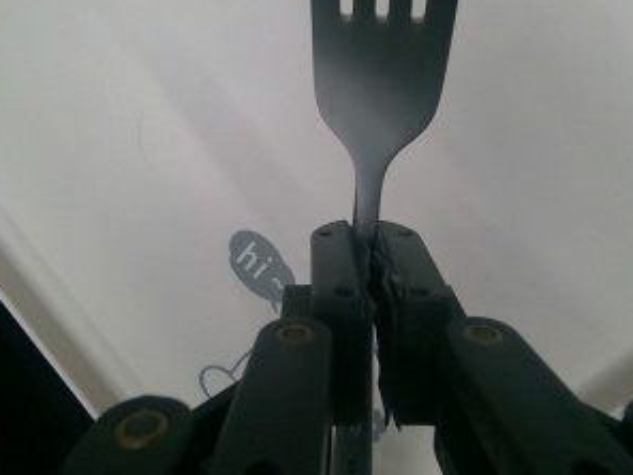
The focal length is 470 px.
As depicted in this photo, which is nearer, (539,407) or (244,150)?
(539,407)

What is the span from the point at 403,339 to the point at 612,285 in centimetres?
12.3

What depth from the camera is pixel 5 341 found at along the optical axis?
0.232 m

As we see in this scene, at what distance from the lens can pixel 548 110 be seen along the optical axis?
0.161 m

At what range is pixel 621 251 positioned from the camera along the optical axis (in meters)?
0.160

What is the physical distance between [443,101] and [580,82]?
1.84 inches

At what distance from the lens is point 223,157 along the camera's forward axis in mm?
178

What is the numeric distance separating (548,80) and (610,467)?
0.482ft

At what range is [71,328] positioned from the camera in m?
0.188

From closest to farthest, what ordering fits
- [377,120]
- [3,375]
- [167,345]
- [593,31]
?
1. [377,120]
2. [593,31]
3. [167,345]
4. [3,375]

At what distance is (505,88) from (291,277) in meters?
0.103

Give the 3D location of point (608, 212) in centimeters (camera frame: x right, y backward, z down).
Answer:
(10.2, -16.0, -0.9)

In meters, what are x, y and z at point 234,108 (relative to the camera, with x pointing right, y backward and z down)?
(-0.031, -0.176, -0.049)

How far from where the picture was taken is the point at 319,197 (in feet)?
0.572

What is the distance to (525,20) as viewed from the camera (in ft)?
0.523

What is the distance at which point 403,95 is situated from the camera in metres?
0.091

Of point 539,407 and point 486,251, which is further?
point 486,251
